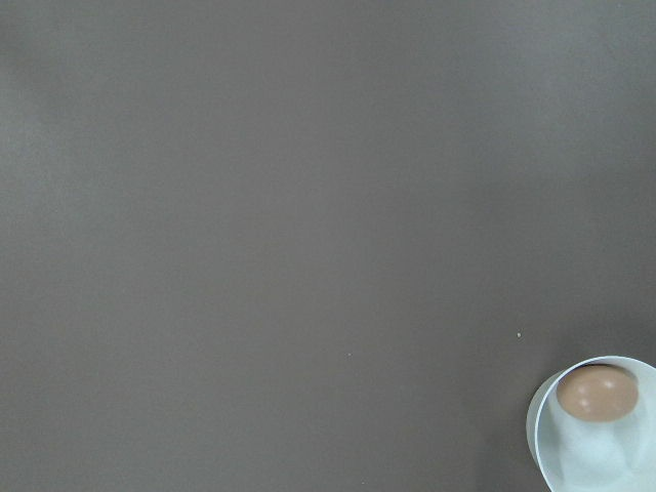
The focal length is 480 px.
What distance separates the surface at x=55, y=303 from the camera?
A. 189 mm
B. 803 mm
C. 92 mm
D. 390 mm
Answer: D.
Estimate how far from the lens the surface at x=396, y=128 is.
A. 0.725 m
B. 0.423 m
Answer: B.
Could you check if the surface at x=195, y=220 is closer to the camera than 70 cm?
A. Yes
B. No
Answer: A.
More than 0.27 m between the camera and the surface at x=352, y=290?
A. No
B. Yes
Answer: B.
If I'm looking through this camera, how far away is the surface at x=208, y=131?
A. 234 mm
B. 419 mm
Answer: B.
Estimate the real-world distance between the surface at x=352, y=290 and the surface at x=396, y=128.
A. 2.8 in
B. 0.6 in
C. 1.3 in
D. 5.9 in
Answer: D.
